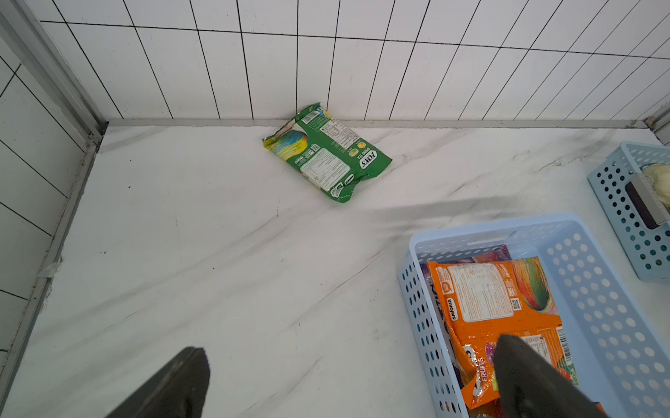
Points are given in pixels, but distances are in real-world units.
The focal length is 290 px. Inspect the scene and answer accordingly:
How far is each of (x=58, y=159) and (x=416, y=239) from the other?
0.504 m

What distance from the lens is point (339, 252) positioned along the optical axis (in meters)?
0.402

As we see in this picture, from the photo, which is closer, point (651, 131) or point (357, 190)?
point (357, 190)

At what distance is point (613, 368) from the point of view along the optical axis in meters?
0.363

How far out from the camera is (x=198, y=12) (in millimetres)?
364

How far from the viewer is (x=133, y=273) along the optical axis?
1.151 ft

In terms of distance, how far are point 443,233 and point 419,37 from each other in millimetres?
282

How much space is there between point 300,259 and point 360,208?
4.70 inches

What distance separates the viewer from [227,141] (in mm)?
467

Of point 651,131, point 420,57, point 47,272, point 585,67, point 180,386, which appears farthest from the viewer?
point 651,131

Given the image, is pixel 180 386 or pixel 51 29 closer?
pixel 180 386

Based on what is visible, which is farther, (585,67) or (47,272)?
(585,67)

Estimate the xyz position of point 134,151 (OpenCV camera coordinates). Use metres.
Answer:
(-0.309, -0.084, 0.436)

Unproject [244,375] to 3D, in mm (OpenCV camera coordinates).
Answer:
(-98, 169, 320)

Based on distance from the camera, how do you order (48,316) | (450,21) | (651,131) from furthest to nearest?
(651,131)
(450,21)
(48,316)

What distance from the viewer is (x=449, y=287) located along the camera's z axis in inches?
12.65

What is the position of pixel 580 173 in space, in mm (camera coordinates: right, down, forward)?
(475, -65, 551)

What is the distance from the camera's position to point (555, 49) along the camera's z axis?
0.476 meters

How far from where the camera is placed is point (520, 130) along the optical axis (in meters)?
0.584

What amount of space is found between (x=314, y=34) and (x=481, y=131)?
0.373m

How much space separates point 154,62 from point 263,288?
0.345 meters

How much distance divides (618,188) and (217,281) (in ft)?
2.114

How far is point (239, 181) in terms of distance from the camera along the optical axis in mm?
434
